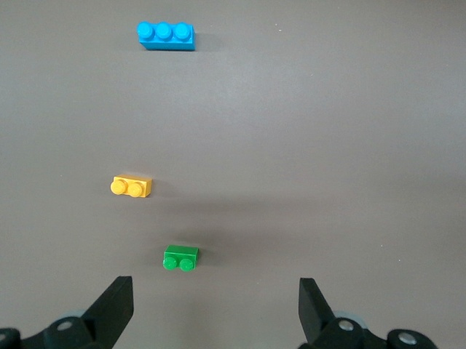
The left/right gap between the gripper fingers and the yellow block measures 18 cm left.
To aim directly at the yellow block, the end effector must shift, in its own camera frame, up.
